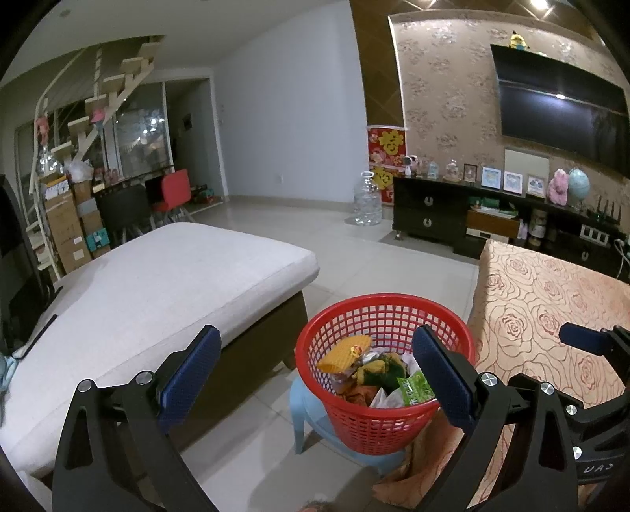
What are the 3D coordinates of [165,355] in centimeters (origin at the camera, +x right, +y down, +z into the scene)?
(-24.7, 15.3, 32.5)

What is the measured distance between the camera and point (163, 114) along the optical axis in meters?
2.45

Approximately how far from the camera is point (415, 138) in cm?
162.2

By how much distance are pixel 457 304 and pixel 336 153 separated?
1.76 m

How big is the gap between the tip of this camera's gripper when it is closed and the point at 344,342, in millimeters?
213

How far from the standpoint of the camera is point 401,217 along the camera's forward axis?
153.3cm

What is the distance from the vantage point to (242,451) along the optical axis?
1.649ft

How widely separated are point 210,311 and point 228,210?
288.1 cm

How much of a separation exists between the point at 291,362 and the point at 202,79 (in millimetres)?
4047

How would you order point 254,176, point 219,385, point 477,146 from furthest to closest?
point 254,176 → point 477,146 → point 219,385

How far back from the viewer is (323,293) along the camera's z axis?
1183 millimetres

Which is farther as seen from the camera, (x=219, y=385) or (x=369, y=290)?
(x=369, y=290)

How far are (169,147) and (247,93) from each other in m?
1.32

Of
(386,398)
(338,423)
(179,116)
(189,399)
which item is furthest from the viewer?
(179,116)

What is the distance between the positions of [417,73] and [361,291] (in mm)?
1697

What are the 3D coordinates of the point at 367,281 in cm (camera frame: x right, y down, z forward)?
(26.8, 10.1, 123.1)

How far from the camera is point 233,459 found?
47.7 cm

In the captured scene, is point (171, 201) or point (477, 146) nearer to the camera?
point (477, 146)

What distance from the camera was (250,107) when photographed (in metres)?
2.55

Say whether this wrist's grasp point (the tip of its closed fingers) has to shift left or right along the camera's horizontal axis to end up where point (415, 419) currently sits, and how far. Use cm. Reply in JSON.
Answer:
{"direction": "right", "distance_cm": 10.4}

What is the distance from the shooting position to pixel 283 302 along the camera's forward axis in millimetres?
577

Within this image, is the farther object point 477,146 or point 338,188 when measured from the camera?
point 338,188

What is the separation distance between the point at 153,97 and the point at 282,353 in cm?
366.1

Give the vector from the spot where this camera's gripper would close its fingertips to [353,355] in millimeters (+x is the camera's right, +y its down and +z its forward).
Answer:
(50, 85, 164)

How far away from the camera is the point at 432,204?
1.36 m

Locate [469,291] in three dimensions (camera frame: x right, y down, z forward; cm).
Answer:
(77.3, 14.7, 104.1)

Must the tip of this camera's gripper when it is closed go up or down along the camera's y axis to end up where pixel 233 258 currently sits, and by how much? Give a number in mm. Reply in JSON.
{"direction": "up", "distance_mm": 44}
